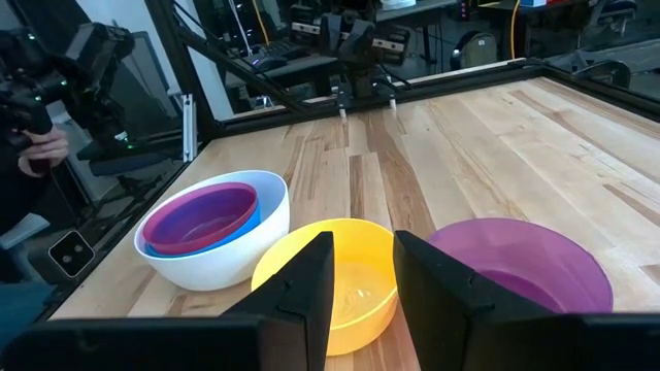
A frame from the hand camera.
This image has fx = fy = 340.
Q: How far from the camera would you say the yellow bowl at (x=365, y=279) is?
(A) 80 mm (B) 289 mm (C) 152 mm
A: B
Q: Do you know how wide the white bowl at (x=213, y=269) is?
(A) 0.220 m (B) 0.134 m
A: B
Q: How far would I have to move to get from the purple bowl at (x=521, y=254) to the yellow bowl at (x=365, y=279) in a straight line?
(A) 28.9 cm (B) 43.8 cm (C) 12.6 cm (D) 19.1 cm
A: C
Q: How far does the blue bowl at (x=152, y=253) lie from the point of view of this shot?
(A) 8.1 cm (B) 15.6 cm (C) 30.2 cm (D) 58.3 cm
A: C
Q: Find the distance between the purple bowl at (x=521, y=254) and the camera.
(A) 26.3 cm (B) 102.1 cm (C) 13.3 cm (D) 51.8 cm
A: A
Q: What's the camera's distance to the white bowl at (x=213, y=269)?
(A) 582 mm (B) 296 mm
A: B
